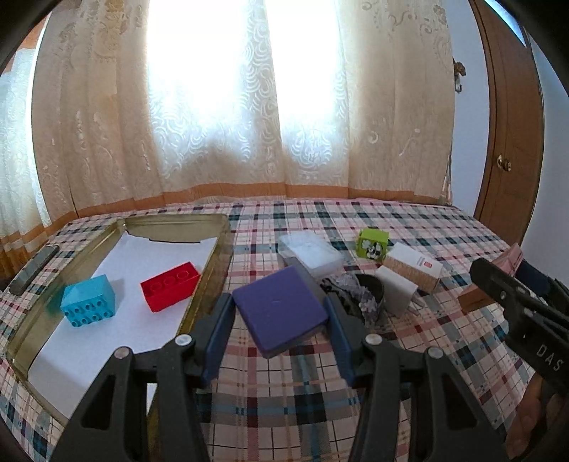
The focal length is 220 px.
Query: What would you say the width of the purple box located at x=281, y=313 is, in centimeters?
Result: Edge to edge, the purple box located at x=281, y=313 spans 3.8 cm.
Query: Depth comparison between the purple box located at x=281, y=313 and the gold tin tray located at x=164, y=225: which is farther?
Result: Looking at the purple box located at x=281, y=313 and the gold tin tray located at x=164, y=225, the one further back is the gold tin tray.
